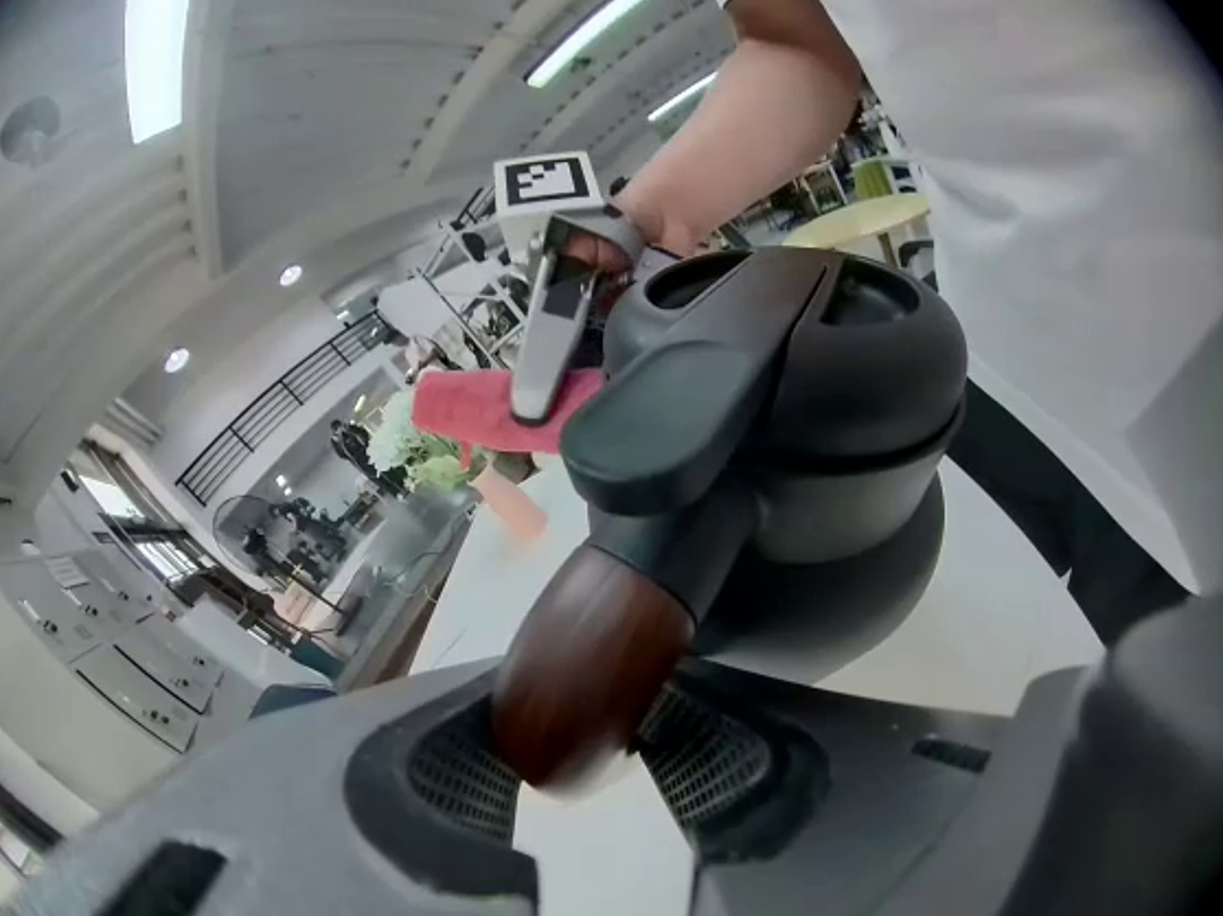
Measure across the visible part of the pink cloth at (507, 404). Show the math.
Physical span ~ 4.6 cm
Endpoints: (507, 373), (507, 450)
Apparent span = 450 - 373 = 77 px
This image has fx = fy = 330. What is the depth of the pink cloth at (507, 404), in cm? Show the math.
Depth = focal length * physical span / apparent span = 330 * 4.6 / 77 = 19.7 cm
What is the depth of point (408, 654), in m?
1.820
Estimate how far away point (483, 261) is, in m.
2.126
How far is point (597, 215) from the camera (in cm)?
17.5
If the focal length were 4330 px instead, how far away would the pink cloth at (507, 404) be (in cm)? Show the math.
Depth = focal length * physical span / apparent span = 4330 * 4.6 / 77 = 258.7 cm
